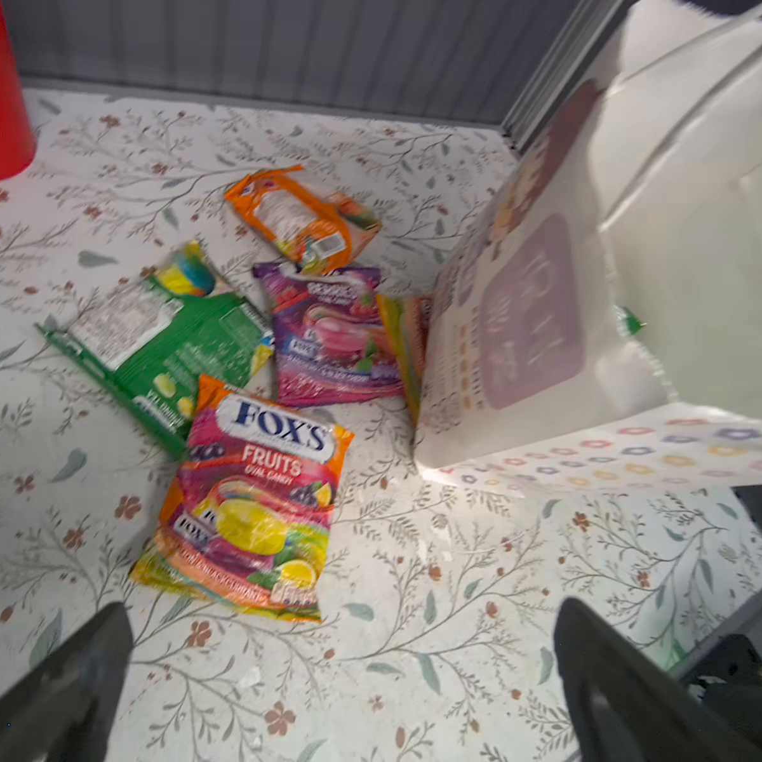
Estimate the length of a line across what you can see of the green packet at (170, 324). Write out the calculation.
True size ~ 13.2 cm
Endpoints: (109, 391), (218, 273)
Size in pixels = sqrt((218 - 109)**2 + (391 - 273)**2) = 161 px
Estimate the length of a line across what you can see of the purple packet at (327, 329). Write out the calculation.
True size ~ 11.8 cm
Endpoints: (317, 276), (341, 402)
Size in pixels = sqrt((341 - 317)**2 + (402 - 276)**2) = 128 px
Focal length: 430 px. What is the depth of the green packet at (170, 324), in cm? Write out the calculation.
Depth = focal length * true size / size in pixels = 430 * 13.2 / 161 = 35.3 cm
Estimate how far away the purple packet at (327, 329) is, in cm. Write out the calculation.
Depth = focal length * true size / size in pixels = 430 * 11.8 / 128 = 39.6 cm
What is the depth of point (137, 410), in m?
0.313
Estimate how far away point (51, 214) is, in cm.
38.9
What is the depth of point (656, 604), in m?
0.417
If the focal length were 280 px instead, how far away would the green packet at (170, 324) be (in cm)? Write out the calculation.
Depth = focal length * true size / size in pixels = 280 * 13.2 / 161 = 23.0 cm
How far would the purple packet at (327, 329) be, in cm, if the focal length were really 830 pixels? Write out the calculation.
Depth = focal length * true size / size in pixels = 830 * 11.8 / 128 = 76.5 cm
